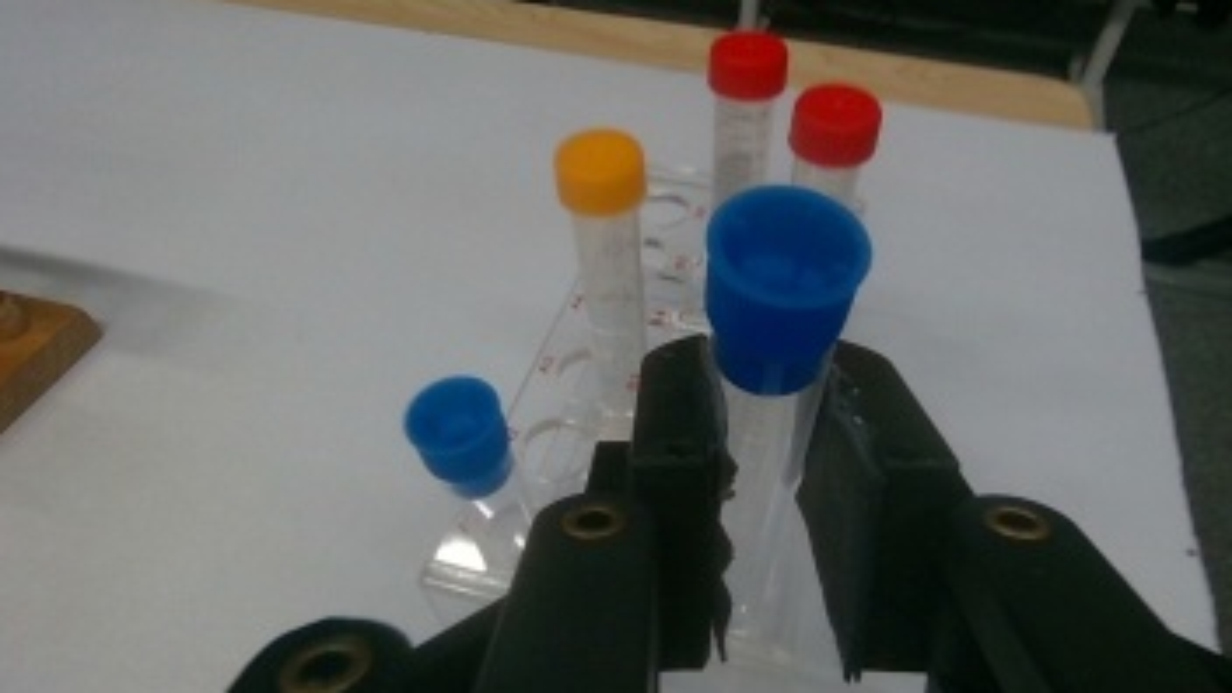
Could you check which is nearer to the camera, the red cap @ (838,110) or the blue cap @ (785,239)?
the blue cap
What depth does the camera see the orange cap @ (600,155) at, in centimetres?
17.3 cm
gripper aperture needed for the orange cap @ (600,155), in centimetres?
1.9 cm
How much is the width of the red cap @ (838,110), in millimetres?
19 mm
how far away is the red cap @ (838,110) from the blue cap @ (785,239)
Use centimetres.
11.5 cm
